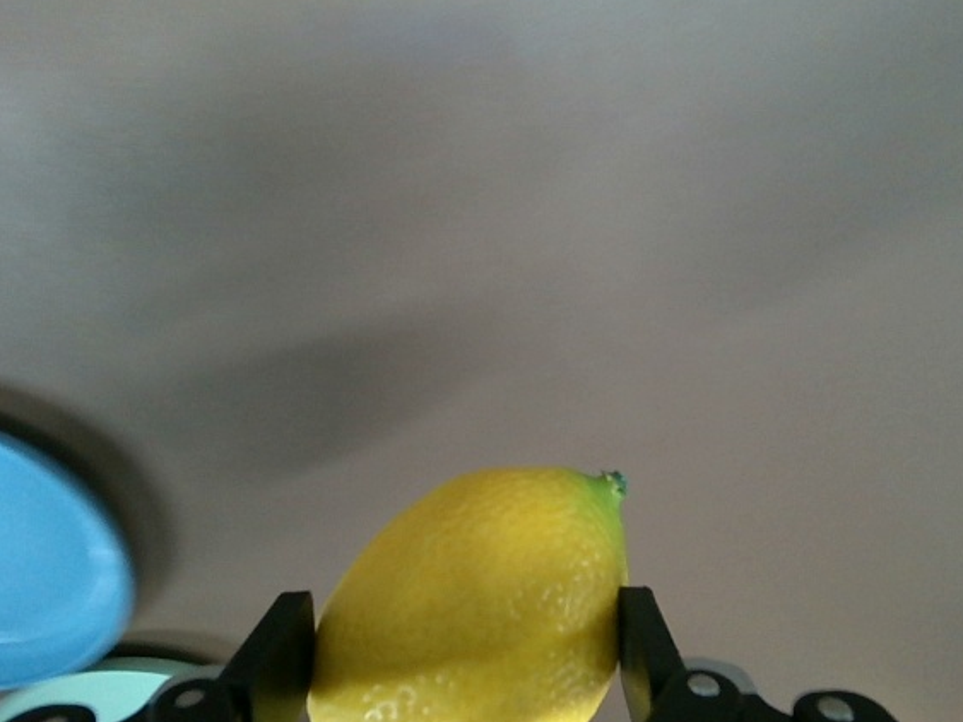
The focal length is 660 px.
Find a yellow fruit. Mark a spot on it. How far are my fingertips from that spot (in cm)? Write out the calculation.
Where the fingertips would meet: at (467, 608), depth ~ 16.4 cm
Yellow fruit: at (466, 637), depth ~ 13.5 cm
Forward = object depth - fingertip depth = 13.5 - 16.4 = -2.9 cm
Right of the fingertips ~ 0.2 cm
Down from the fingertips ~ -0.4 cm
Straight-line distance = sqrt(forward**2 + right**2 + down**2) = sqrt((-2.9)**2 + 0.2**2 + (-0.4)**2) = 2.9 cm
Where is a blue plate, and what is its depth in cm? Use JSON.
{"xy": [45, 560], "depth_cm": 37.6}
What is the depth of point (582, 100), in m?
0.28
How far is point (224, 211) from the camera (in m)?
0.30
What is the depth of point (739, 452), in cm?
37.8
